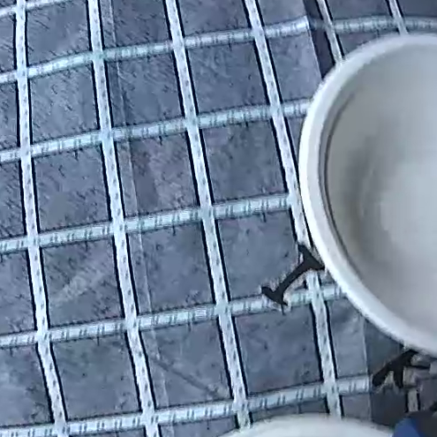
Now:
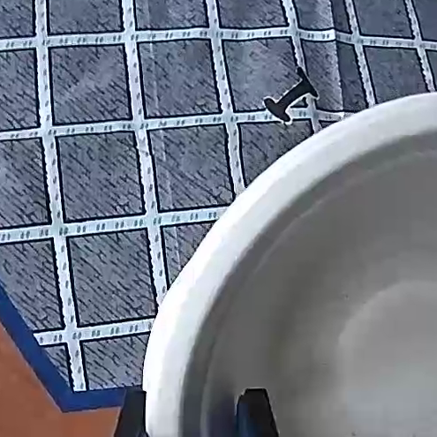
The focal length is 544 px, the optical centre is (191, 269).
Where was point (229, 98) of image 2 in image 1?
[223, 286]
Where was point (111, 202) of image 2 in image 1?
[109, 401]
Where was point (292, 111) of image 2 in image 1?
[291, 296]
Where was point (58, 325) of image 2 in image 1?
out of view
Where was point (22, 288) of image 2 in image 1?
out of view
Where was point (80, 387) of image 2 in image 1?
out of view
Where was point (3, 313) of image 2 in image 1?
out of view
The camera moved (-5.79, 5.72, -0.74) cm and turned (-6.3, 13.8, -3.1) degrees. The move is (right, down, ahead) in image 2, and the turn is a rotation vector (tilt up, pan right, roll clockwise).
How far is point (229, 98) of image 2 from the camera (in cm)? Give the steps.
Match in image 1: (223, 286)
Lens distortion: too large to triangulate
Depth by eye ≈ 23.3 cm
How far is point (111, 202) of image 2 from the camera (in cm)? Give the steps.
Match in image 1: (109, 401)
Lens distortion: small
With the camera's turn undone = (109, 401) rotated by (6.3, -13.8, 3.1) degrees = (-36, 337)
Shift in x = -36 - 111 = -147 px
Pixels from centre = -36 - 191 = -227 px
Depth = (focal length · move right - pixels from centre · move ahead) / shift = (544 · (-5.79) - (-227) · (-0.74)) / (-147) = (-3149.76 - 167.98) / (-147) = -3317.74 / (-147) = 22.6 cm
